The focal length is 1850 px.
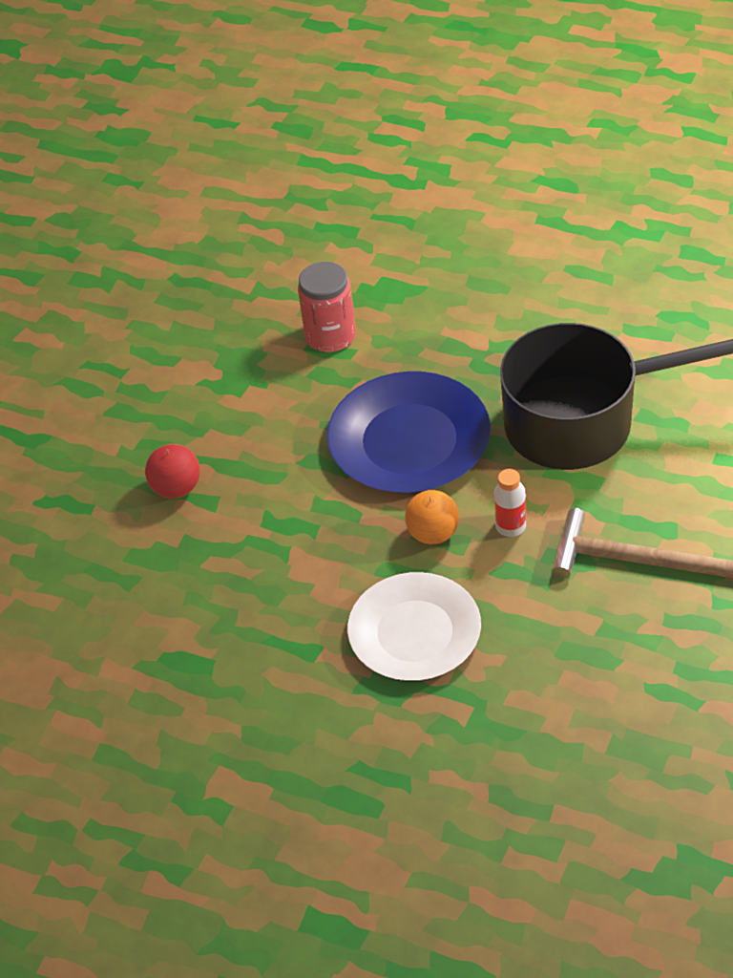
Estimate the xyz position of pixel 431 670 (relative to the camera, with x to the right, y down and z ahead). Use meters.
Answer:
(0.090, 0.249, 2.536)

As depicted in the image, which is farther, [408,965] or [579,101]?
[579,101]

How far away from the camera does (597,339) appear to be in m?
2.812

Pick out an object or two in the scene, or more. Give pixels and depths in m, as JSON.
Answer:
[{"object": "hammer", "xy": [627, 552], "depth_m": 2.630}, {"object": "bottle", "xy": [510, 504], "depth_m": 2.641}]

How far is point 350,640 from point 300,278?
2.092 ft

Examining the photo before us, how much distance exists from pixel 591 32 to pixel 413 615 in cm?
138.9

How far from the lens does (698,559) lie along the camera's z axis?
260.9 centimetres

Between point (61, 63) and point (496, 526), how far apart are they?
1.439 meters

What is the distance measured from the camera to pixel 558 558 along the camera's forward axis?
2632 millimetres

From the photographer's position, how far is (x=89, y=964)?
7.568ft

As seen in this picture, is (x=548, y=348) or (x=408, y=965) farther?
(x=548, y=348)

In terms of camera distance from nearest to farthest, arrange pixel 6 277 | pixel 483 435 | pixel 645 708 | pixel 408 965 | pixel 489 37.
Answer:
pixel 408 965 → pixel 645 708 → pixel 483 435 → pixel 6 277 → pixel 489 37

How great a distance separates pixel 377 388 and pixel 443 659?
1.725 feet

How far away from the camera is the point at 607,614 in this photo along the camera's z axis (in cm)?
259.1

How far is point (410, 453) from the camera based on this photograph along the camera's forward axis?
2813 mm

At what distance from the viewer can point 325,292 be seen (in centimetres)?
287.7

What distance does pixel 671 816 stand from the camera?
2375mm

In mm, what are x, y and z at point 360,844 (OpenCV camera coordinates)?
(-8, 459, 2385)
